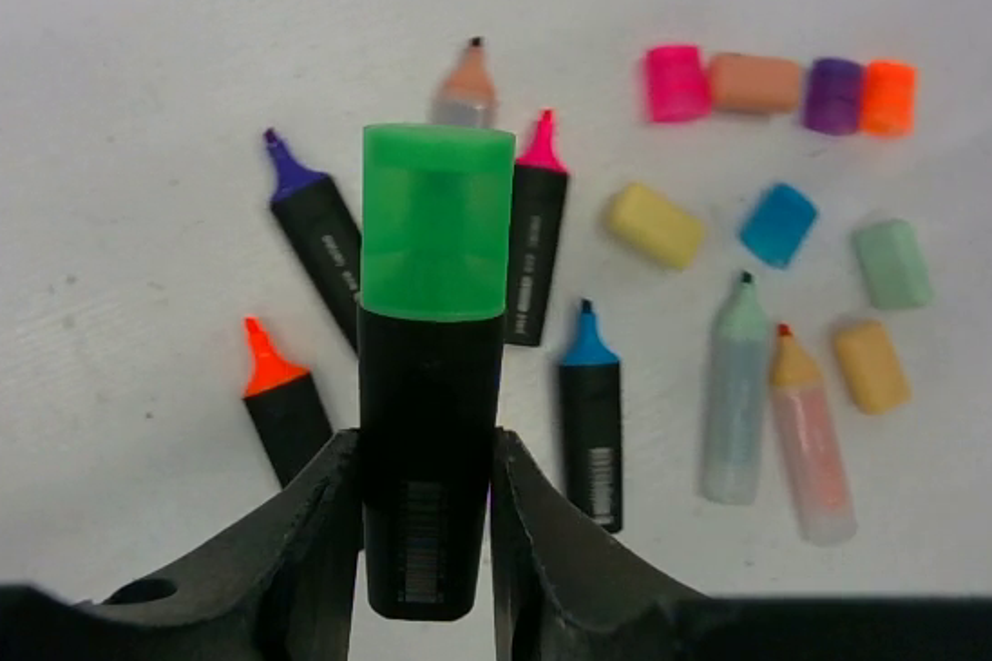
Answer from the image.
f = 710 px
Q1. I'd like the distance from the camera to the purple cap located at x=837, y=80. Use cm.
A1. 32.0 cm

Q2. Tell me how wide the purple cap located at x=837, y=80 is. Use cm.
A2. 2.3 cm

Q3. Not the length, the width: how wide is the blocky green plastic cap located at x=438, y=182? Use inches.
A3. 1.0 in

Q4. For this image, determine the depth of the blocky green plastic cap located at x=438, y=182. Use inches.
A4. 4.5 in

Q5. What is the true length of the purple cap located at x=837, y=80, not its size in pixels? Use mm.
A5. 33 mm

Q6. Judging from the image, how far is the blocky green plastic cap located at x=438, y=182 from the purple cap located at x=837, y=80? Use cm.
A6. 28.1 cm

